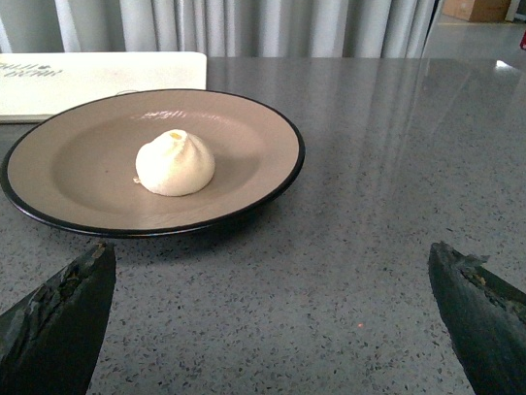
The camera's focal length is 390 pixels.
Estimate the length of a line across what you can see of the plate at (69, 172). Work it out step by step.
Actual size ≈ 21.2 cm
Opposite edges: (0, 178), (304, 148)
Size in the image = √((304 - 0)² + (178 - 148)²) = 305 px
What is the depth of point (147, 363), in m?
0.194
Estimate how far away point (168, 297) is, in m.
0.230
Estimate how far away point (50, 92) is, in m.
0.534
